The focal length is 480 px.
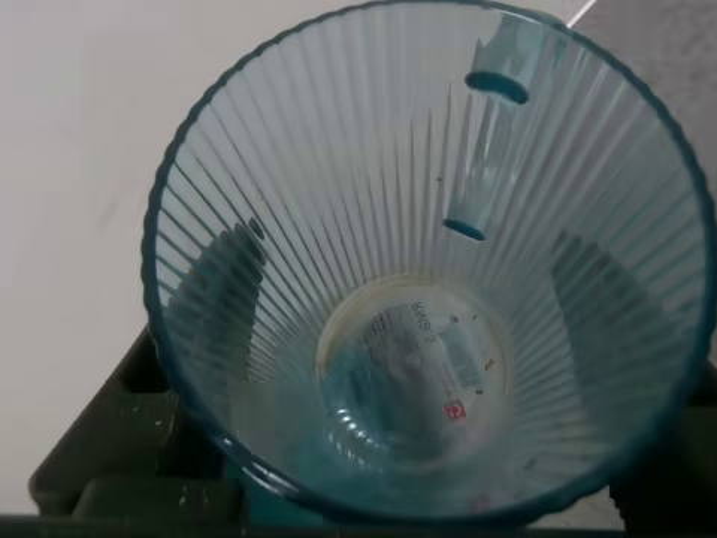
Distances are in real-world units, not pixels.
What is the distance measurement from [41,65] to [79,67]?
3.4 cm

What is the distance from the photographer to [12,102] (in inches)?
15.53

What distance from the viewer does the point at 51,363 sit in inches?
15.69

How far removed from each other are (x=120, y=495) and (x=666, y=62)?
33.7cm

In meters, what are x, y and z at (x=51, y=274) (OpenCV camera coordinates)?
(-0.253, 0.004, 0.396)

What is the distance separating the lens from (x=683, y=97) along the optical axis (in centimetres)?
26.6

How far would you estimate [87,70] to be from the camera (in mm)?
387

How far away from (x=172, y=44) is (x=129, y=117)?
2.65 inches

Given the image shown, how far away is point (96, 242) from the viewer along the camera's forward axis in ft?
1.283

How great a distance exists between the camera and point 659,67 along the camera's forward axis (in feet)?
0.921

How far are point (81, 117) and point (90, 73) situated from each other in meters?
0.036

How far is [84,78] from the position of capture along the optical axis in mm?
388

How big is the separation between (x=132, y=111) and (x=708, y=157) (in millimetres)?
394

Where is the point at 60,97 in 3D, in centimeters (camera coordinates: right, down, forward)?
(-24.3, -13.9, 39.1)

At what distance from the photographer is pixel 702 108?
25.7cm

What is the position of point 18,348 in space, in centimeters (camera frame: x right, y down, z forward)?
(-28.4, 6.7, 40.1)

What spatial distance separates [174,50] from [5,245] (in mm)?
214

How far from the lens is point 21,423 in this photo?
1.324 ft
